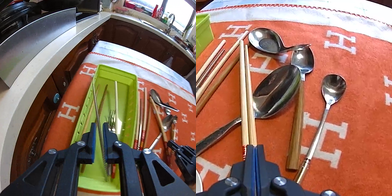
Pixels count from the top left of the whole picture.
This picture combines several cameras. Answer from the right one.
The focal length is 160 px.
(1) In this image, which is closer: the orange cloth at (x=371, y=136) or the point at (x=369, y=30)?
Solution: the orange cloth at (x=371, y=136)
(2) From where this photo was taken, how far away is the point at (x=388, y=117)? No need to be exact.
Solution: roughly 0.15 m
(3) what depth is the point at (x=334, y=42) at
No need to be exact.
Solution: roughly 0.22 m
(4) what is distance between the orange cloth at (x=371, y=136) and the point at (x=207, y=163)
No need to be exact.
Solution: roughly 0.16 m
